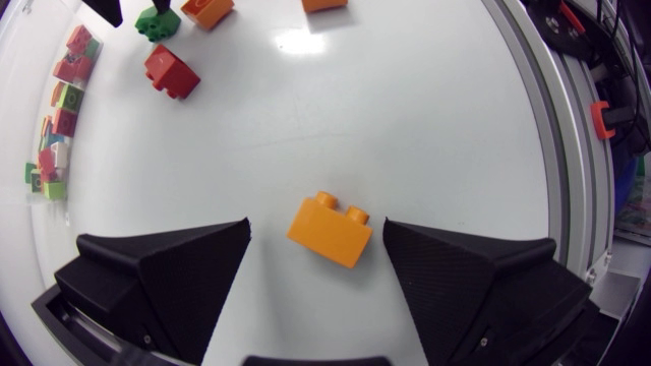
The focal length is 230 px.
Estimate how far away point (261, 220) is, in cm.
12.7
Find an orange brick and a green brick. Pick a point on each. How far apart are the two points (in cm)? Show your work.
Orange brick: at (333, 233), depth ≈ 9.2 cm
Green brick: at (157, 25), depth ≈ 13.4 cm
Difference in the image plane ≈ 20.5 cm
Depth difference = 13.4 - 9.2 = 4.2 cm
Total distance = sqrt(difference in the image plane^2 + depth difference^2) = sqrt(20.5^2 + 4.2^2) = 20.9 cm
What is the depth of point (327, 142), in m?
0.128
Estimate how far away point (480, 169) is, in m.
0.115
